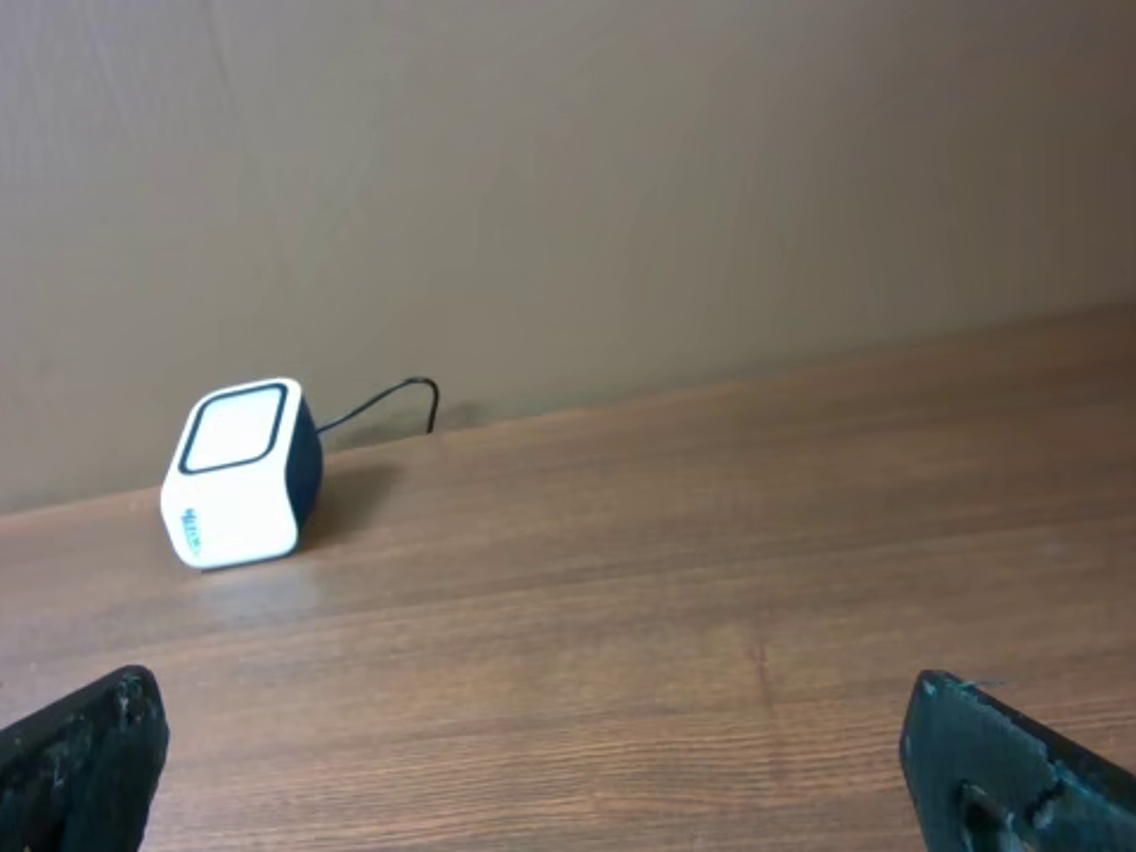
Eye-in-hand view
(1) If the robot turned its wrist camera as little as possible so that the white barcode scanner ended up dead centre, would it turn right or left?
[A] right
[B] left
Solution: B
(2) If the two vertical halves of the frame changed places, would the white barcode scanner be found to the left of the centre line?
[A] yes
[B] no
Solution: B
